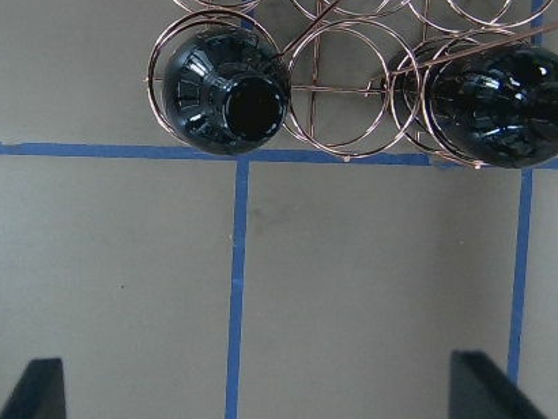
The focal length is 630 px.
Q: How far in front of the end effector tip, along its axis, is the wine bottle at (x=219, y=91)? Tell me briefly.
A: 0.112 m forward.
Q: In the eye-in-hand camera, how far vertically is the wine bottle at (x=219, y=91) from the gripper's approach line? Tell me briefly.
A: 0.067 m up in the tool frame.
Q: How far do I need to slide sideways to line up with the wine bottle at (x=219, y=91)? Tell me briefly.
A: For the wine bottle at (x=219, y=91): 0.007 m to the left.
